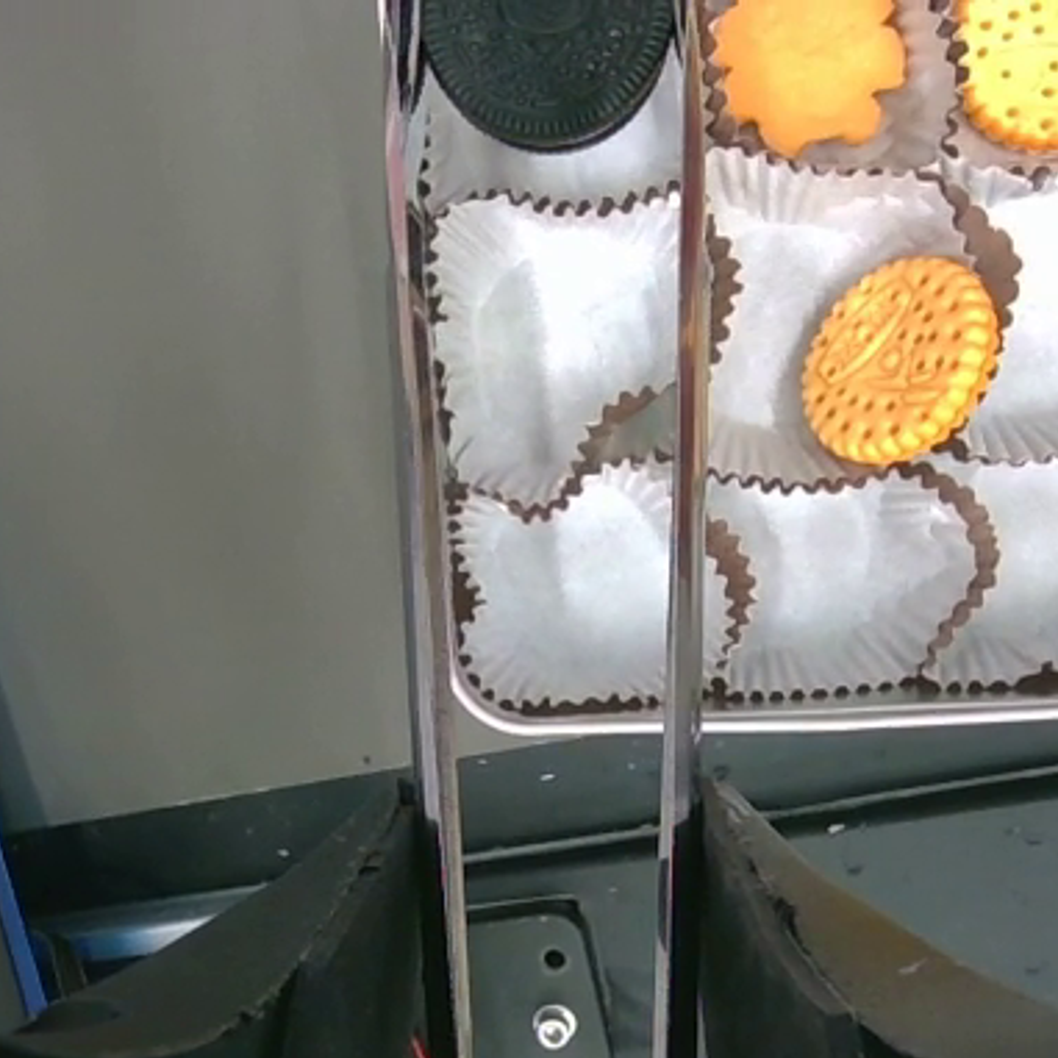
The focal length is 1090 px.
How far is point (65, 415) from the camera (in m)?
0.307
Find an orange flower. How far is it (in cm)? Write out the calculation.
Location: (806, 62)
Opposite edges: (723, 79), (903, 79)
Span in pixels = 903 - 723 = 180 px
Real span: about 4.0 cm
Distance = focal length * real span / span in pixels = 1090 * 4.0 / 180 = 24.2 cm
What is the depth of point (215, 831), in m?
0.338
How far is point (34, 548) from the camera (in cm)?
31.9
